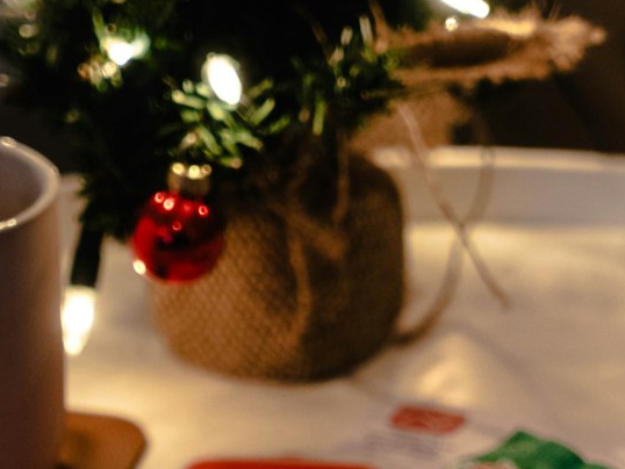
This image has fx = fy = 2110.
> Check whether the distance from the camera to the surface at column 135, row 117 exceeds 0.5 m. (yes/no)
Yes.
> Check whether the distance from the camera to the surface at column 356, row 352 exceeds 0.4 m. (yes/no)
Yes.
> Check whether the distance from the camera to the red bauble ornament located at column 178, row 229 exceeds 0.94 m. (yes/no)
No.
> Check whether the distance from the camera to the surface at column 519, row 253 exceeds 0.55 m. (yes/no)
Yes.
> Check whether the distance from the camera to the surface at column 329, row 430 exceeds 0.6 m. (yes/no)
Yes.
